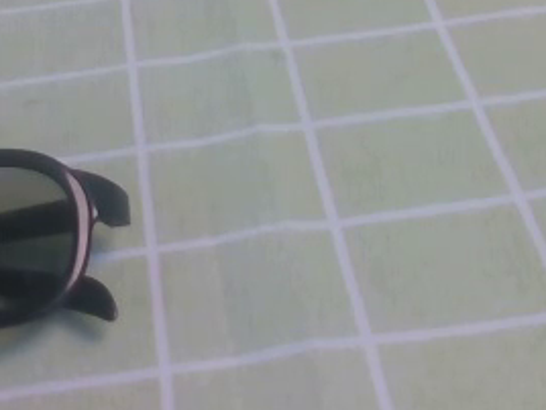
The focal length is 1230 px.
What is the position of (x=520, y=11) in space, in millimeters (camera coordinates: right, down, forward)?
(76, -60, 382)

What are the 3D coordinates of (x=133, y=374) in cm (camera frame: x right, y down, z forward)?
(-3.2, 3.9, 28.5)

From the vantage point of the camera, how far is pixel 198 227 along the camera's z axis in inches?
12.51

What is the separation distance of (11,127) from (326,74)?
0.093 m

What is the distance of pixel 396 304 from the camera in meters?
0.297

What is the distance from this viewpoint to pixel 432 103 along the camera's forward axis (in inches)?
13.80

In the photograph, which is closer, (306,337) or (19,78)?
(306,337)

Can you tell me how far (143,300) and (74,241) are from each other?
2.5 cm

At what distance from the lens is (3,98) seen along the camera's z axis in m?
0.361

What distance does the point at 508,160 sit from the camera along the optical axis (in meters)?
0.332

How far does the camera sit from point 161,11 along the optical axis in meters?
0.389

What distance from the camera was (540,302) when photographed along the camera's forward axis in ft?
0.969

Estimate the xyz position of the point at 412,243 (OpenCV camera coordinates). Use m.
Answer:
(0.035, 0.010, 0.311)

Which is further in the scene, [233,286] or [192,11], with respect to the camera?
[192,11]

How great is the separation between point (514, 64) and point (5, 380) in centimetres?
17.3

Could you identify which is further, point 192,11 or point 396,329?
point 192,11

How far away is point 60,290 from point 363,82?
0.119 meters

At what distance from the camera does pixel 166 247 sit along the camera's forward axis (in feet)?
1.027

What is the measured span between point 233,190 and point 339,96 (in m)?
0.048

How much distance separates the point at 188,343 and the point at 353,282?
4.3 cm

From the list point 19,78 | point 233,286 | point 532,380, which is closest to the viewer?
point 532,380

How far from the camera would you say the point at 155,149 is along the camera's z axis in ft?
1.119

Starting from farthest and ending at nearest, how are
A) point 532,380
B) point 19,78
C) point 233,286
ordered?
point 19,78 → point 233,286 → point 532,380
